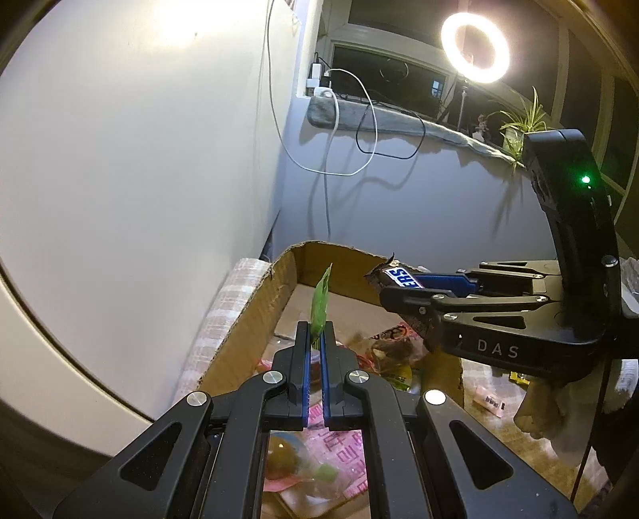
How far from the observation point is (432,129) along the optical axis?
0.447 meters

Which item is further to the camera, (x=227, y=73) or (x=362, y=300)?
(x=362, y=300)

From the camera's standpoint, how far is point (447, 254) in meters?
0.662

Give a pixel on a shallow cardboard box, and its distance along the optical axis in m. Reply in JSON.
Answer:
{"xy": [256, 308], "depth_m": 0.170}

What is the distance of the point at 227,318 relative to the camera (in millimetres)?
222

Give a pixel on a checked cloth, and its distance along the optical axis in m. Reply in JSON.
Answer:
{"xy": [224, 311], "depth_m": 0.227}

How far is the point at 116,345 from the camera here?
9.4 centimetres

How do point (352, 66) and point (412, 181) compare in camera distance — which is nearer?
point (412, 181)

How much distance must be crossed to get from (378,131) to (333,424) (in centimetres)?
54.5

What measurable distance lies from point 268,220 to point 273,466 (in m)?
0.443

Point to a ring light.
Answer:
(475, 48)

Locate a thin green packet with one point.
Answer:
(322,308)

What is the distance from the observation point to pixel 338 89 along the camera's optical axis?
0.549 meters

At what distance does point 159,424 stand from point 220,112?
219 mm

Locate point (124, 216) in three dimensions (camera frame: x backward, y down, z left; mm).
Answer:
(-95, -24, 96)

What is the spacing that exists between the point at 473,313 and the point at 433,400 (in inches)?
2.98

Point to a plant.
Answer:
(523,124)

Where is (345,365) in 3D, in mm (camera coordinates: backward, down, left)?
(-88, 39, -12)

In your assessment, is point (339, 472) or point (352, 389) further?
point (339, 472)

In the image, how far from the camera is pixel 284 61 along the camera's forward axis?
1.020ft

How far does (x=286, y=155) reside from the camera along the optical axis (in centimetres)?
52.5

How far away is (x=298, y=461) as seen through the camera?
0.326 ft
